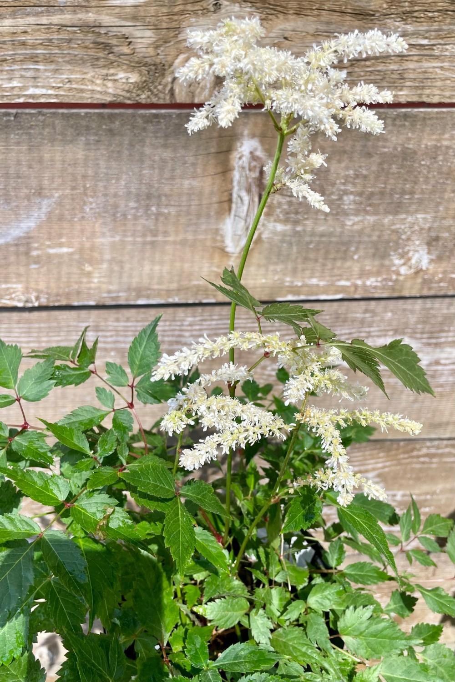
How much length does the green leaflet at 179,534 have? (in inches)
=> Roughly 2.1 inches.
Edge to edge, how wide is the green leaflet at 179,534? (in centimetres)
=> 2.2 centimetres or so.
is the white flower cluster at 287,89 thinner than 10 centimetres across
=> No
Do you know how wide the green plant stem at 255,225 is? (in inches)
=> 0.2 inches or so.
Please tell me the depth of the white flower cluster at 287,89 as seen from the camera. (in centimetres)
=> The camera is 52.9 centimetres from the white flower cluster at 287,89.
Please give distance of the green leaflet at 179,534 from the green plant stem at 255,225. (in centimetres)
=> Around 23.0 centimetres.
